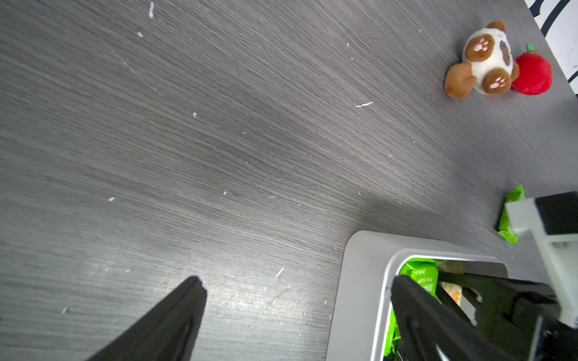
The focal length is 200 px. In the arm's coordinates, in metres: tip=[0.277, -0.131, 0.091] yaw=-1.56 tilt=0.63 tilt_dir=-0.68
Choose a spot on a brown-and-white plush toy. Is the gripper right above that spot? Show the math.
Brown-and-white plush toy: at (488, 70)
Where the gripper would land: (251, 242)
Offset right in the image ≈ 0.289 m
Offset up in the image ≈ 0.172 m
Image right, in the arm's axes = (cos(yaw), sin(yaw)) = (cos(-1.56), sin(-1.56)) = (0.011, -1.000)
Image up, in the arm's axes = (-sin(yaw), cos(yaw)) = (1.000, 0.011)
Move = offset right * image right + offset up * image up = 0.289 * (0.011, -1.000) + 0.172 * (1.000, 0.011) = (0.175, -0.287) m
New position = tip + move = (0.277, -0.131) + (0.175, -0.287) = (0.452, -0.418) m
Length of the move = sqrt(0.175^2 + (-0.287)^2) = 0.336 m
Lined up (within 0.02 m)? 0.336 >= 0.02, so no
